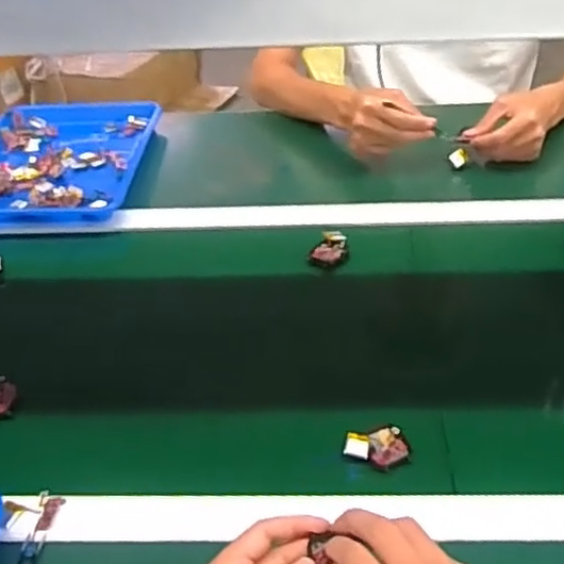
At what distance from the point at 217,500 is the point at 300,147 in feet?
2.006

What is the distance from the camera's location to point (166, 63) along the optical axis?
2399mm

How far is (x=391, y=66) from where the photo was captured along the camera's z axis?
1.128 metres

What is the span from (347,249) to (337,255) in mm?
15

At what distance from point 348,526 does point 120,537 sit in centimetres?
21.2

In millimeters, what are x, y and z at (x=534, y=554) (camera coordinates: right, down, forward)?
(186, 200, 506)

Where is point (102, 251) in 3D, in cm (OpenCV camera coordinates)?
(-20.8, -3.3, 84.6)

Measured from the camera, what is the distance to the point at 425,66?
3.705 feet

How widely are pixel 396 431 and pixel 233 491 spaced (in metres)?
0.158

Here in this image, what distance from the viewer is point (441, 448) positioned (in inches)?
23.08

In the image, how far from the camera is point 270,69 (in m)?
1.087

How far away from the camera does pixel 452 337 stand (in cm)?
127.7

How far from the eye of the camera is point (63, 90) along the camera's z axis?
2.467 meters

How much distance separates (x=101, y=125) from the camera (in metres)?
1.082

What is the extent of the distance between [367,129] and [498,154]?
0.556 feet

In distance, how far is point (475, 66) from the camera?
3.738 feet

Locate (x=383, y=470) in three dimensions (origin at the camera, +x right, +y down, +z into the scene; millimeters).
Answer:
(85, 156, 578)
